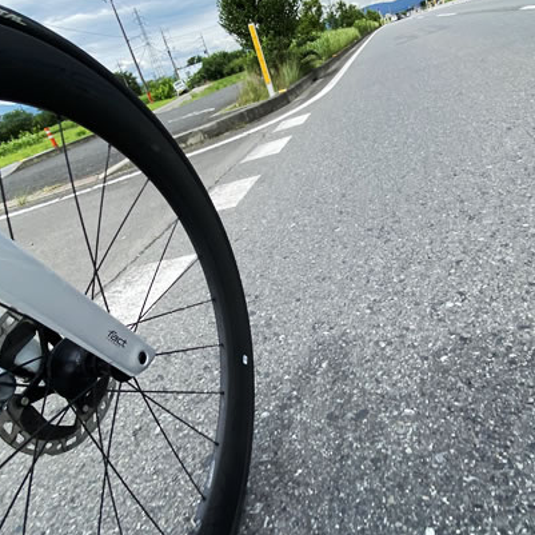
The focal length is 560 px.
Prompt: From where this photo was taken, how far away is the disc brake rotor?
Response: About 0.564 m.

